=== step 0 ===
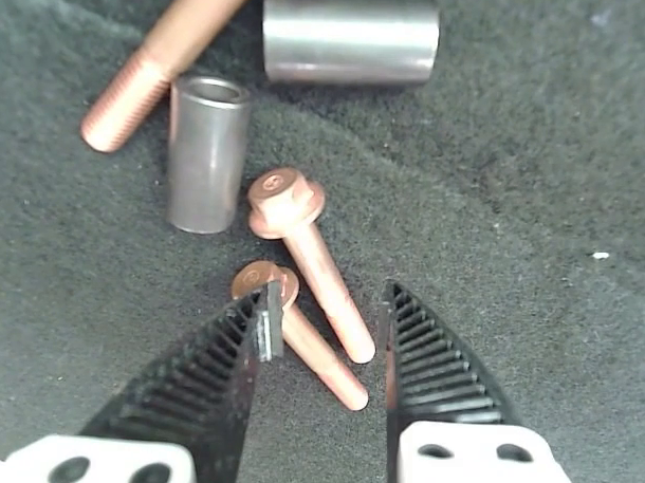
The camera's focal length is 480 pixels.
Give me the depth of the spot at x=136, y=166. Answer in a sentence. The estimated depth of the spot at x=136, y=166 from the camera is 13.0 cm.
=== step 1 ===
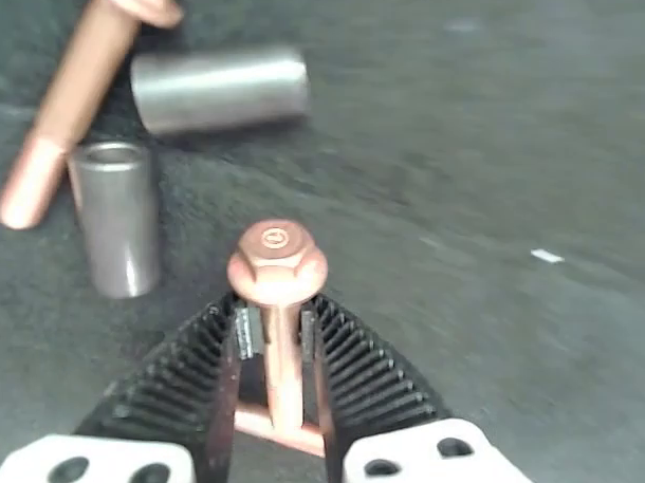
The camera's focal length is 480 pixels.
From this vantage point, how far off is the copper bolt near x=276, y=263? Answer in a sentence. The copper bolt near x=276, y=263 is at a depth of 11.2 cm.
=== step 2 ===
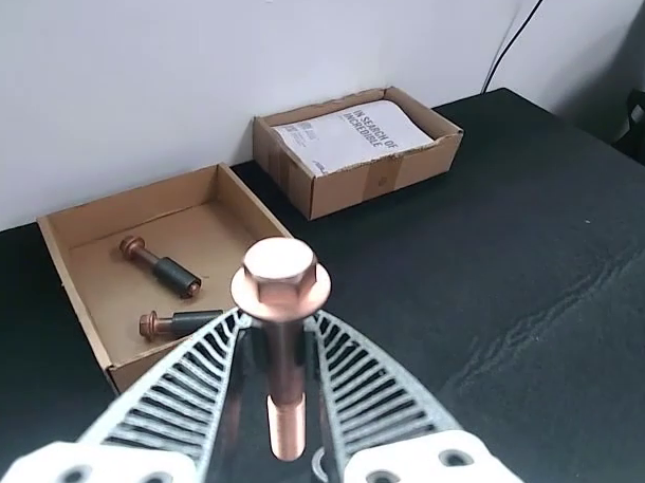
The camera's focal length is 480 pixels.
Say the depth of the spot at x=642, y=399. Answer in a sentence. Judging by eye, the spot at x=642, y=399 is 34.4 cm from the camera.
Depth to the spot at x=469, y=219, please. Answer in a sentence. From the lens, the spot at x=469, y=219 is about 46.1 cm away.
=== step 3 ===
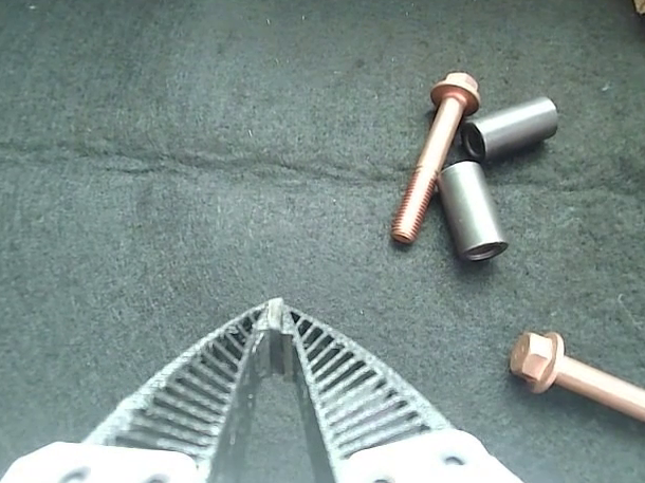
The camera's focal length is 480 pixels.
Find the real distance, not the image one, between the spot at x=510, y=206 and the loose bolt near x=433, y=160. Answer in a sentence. The 3D distance between the spot at x=510, y=206 and the loose bolt near x=433, y=160 comes to 3.5 cm.
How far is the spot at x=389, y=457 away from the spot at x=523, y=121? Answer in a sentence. As the crow flies, the spot at x=389, y=457 to the spot at x=523, y=121 is 14.6 cm.
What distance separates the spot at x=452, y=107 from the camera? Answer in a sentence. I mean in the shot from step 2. The spot at x=452, y=107 lies at roughly 61.6 cm from the camera.
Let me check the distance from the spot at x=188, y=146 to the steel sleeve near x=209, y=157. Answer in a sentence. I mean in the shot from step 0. The Euclidean distance from the spot at x=188, y=146 to the steel sleeve near x=209, y=157 measures 0.5 cm.
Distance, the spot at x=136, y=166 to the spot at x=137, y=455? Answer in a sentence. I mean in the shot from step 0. Taking depth into account, the spot at x=136, y=166 and the spot at x=137, y=455 are 8.0 cm apart.
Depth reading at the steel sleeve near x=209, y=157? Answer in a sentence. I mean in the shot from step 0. The distance from the camera to the steel sleeve near x=209, y=157 is 11.5 cm.
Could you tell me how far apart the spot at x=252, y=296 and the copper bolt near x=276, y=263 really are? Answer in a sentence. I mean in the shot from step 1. The direct distance between the spot at x=252, y=296 and the copper bolt near x=276, y=263 works out to 1.1 cm.
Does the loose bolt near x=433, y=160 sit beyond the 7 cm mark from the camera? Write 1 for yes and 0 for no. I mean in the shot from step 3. 1
